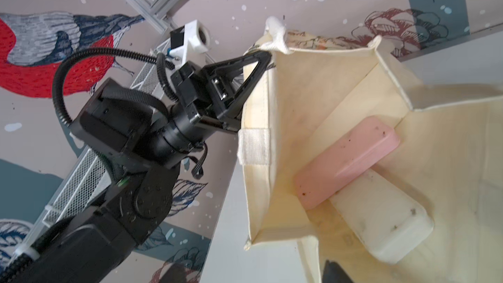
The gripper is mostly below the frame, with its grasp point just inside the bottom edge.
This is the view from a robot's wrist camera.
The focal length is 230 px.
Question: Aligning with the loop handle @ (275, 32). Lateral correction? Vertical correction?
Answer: To point right at the loop handle @ (275, 32), I need to shift 0.020 metres to the right and 0.073 metres up.

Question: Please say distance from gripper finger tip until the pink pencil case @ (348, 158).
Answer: From the fingertips, the distance to the pink pencil case @ (348, 158) comes to 0.270 metres.

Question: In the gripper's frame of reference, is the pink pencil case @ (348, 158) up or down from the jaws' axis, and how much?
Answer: The TCP, moving up or down in the gripper's frame to center on the pink pencil case @ (348, 158), needs to go 0.079 metres down.

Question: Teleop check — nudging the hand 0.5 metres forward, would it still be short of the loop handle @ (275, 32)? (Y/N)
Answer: N

